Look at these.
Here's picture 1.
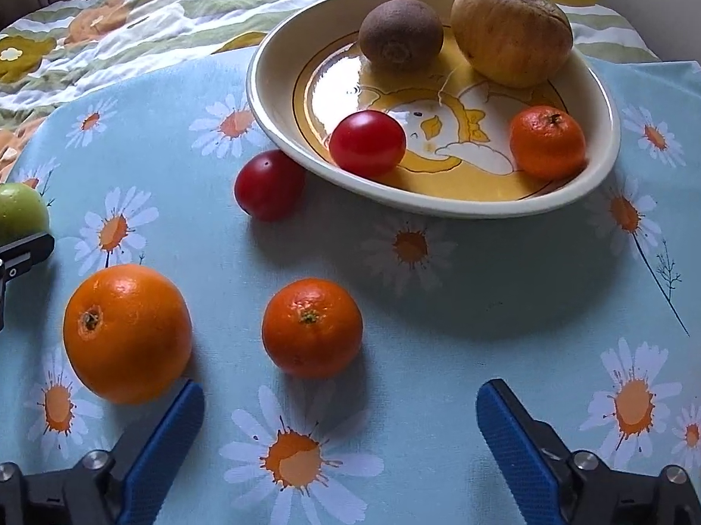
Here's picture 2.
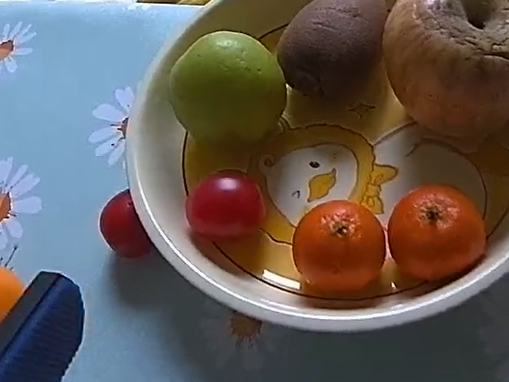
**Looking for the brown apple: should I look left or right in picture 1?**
right

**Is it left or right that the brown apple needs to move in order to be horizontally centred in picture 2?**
left

